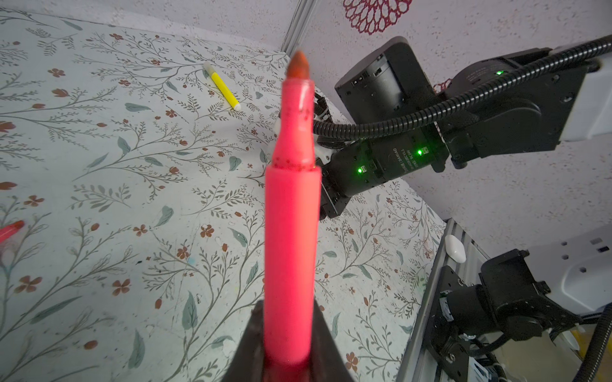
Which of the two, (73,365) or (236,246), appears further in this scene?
(236,246)

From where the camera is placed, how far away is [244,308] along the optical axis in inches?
9.32

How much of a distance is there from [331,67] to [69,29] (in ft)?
2.08

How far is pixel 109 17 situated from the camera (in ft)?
1.39

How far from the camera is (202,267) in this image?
9.49 inches

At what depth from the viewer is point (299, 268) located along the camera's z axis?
2.33 inches

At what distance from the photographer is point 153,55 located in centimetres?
40.8

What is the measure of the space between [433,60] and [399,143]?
1.604ft

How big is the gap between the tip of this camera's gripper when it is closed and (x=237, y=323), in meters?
0.16

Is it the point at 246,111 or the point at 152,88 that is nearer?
the point at 152,88

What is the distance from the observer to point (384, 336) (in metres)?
0.30

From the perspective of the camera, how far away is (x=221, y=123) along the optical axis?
0.39m

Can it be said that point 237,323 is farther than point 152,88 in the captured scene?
No

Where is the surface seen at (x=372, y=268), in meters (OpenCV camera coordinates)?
(0.142, 0.125, 0.359)

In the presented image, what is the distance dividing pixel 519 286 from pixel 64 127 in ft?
1.98

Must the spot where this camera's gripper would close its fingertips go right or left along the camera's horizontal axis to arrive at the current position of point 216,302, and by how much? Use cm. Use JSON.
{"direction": "left", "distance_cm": 7.5}

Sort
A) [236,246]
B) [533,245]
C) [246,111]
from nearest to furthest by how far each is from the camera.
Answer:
1. [236,246]
2. [246,111]
3. [533,245]

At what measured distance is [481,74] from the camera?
0.590 feet

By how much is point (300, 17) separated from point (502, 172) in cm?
70.5

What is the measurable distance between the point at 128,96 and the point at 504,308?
1.976 feet

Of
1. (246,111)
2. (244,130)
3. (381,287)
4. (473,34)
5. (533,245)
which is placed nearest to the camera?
(381,287)

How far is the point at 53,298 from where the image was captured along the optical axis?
0.17 meters

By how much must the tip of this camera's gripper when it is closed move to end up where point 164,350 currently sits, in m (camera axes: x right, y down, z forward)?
(-0.108, 0.083, 0.095)

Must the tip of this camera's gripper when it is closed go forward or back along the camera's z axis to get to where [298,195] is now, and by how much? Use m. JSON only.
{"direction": "back", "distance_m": 0.040}

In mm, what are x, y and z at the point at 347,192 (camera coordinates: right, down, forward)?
(72, 4, 263)

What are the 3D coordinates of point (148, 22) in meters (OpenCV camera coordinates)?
(-0.305, -0.342, 0.470)

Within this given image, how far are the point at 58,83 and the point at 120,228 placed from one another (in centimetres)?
22.3
